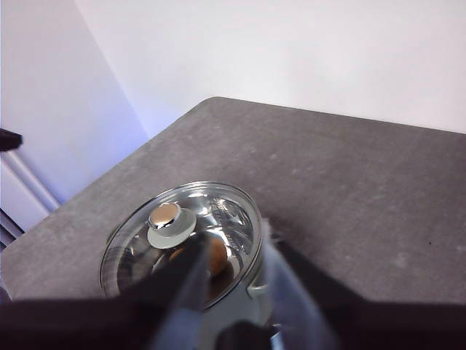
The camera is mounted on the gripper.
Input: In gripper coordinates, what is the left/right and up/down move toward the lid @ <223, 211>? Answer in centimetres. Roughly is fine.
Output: left: 2, then down: 18
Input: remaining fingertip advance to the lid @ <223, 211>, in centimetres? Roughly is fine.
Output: 37
